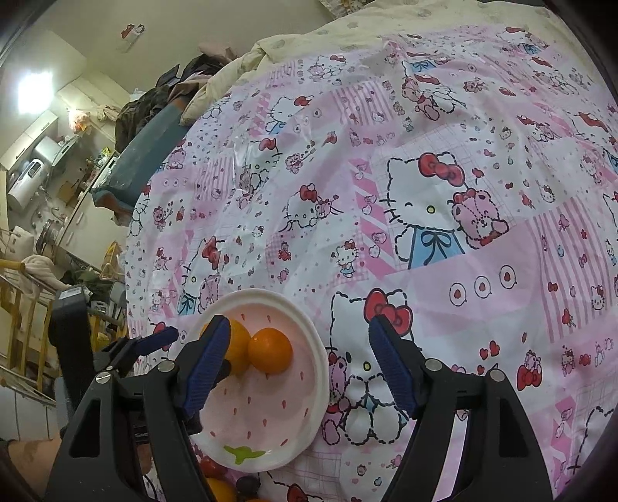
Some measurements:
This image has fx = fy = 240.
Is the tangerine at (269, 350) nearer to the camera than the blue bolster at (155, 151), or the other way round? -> the tangerine
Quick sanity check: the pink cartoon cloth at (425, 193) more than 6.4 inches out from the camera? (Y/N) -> Y
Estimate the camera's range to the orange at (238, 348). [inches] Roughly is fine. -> around 9 inches
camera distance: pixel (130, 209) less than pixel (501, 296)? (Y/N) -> N
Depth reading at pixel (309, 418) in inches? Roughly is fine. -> around 7 inches
